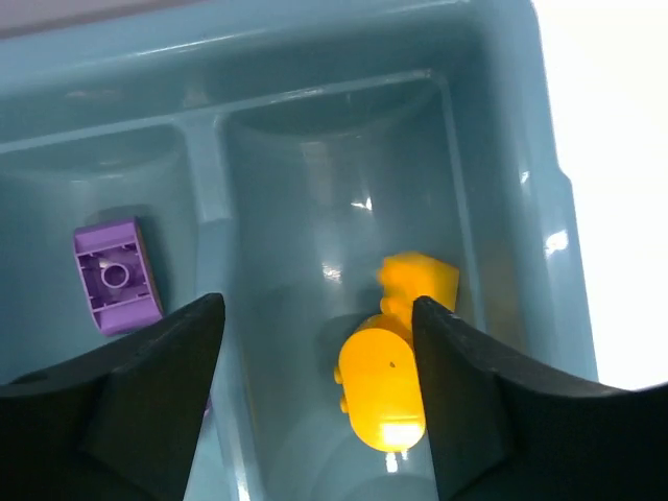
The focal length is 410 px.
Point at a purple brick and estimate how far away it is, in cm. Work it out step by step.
Position in the image: (117, 279)
Endpoints: (84, 285), (149, 267)
Size in the image = √((149 − 84)² + (285 − 267)²) = 67 px
Actual size ≈ 3.3 cm
Depth = focal length × actual size ÷ size in the image = 410 × 3.3 ÷ 67 = 20.2 cm
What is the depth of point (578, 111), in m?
0.223
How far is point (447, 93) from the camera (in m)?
0.176
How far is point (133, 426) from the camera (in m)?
0.082
